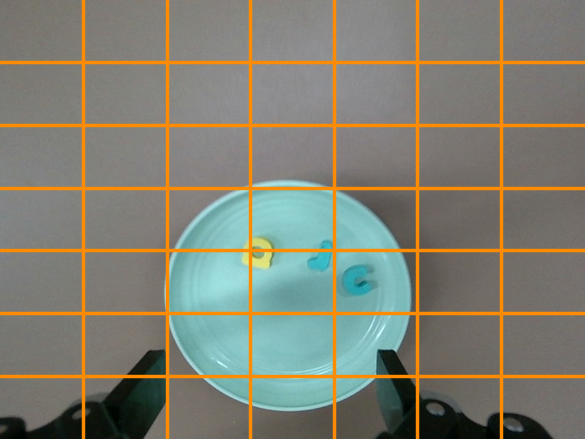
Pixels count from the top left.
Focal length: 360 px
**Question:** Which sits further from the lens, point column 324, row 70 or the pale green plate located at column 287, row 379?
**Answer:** Looking at the pale green plate located at column 287, row 379 and point column 324, row 70, the one further back is the pale green plate located at column 287, row 379.

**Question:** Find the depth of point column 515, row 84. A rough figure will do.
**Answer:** Point column 515, row 84 lies at roughly 11 in from the camera.

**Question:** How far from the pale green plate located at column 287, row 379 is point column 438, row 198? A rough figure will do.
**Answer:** The straight-line distance between point column 438, row 198 and the pale green plate located at column 287, row 379 is 8 in.

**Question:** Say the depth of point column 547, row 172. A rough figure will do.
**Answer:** The camera's distance to point column 547, row 172 comes out to 11 in.

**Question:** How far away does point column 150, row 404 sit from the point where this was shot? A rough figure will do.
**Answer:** The scene depth at point column 150, row 404 is 5 in.

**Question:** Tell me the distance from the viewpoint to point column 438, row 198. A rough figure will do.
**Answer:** The picture puts point column 438, row 198 at a depth of 11 in.

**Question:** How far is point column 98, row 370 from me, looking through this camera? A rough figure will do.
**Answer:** Point column 98, row 370 has a depth from the camera of 13 in.

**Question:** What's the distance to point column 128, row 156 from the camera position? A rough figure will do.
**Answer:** Seen from the camera, point column 128, row 156 lies at a depth of 11 in.

